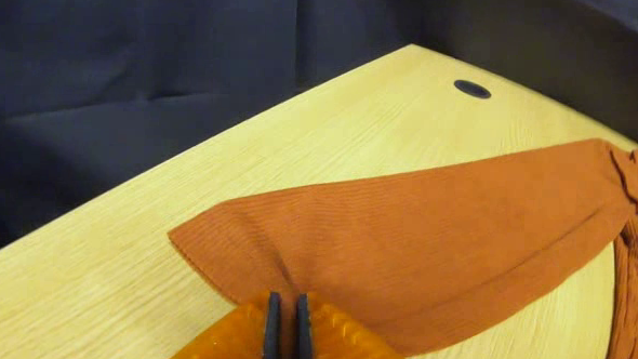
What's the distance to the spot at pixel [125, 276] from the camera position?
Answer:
Measured from the camera, the spot at pixel [125, 276] is 145 millimetres away.
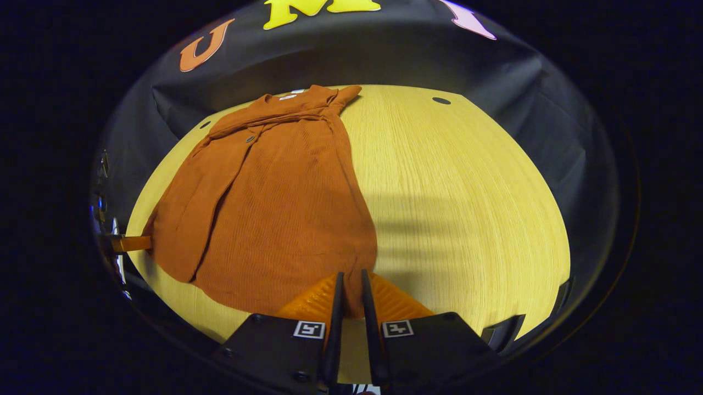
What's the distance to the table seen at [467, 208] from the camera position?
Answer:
Measured from the camera, the table seen at [467, 208] is 174 millimetres away.
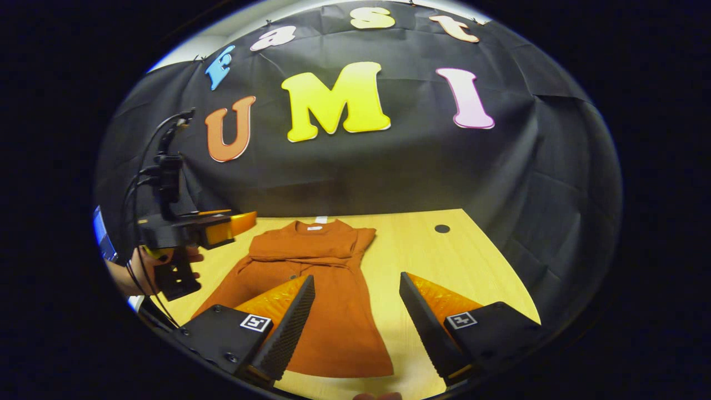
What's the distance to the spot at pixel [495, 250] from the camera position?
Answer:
Measured from the camera, the spot at pixel [495, 250] is 389 millimetres away.
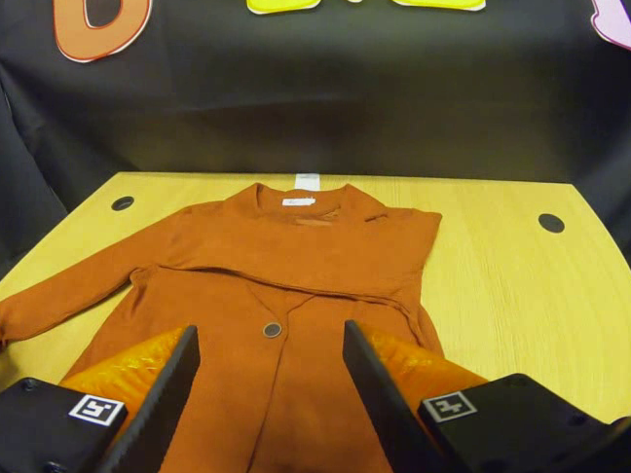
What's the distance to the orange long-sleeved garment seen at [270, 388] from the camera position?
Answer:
Measured from the camera, the orange long-sleeved garment seen at [270, 388] is 284 millimetres away.
